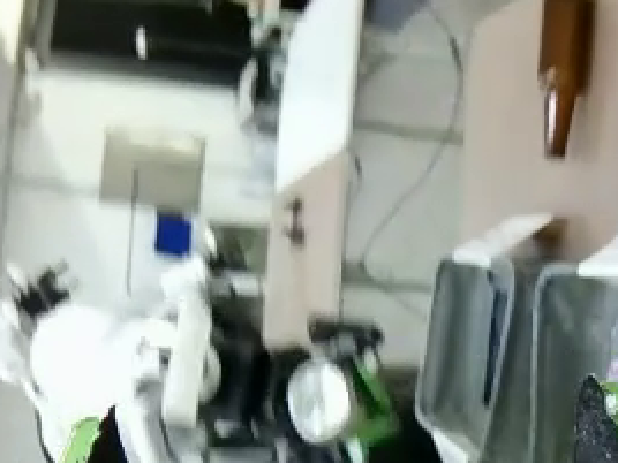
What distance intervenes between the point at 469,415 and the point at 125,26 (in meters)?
4.85

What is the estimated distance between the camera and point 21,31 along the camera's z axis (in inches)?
205.42

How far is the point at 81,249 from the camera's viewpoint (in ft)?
17.23

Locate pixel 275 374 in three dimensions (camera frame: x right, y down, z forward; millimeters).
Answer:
(-27, 113, 664)

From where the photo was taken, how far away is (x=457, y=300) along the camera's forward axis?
3.540ft

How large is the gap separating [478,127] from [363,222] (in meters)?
1.02

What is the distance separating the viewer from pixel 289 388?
0.66 metres

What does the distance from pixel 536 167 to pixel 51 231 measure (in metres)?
4.63

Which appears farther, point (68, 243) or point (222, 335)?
point (68, 243)

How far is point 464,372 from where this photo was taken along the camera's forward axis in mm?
1073

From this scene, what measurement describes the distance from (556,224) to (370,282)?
129.2 centimetres

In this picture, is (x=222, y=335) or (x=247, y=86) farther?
(x=247, y=86)

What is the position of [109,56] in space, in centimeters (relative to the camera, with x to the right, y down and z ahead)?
(-131.4, -115.1, 538.2)

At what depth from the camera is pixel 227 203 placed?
5.38 metres

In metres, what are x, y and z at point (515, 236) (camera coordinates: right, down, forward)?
(0.232, 0.005, 0.932)

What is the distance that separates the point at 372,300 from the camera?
2.23 m

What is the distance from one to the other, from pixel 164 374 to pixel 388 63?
168.8 centimetres

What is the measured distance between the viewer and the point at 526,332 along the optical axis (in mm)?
823

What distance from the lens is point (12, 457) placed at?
5015 millimetres

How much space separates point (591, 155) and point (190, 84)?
4.75 meters
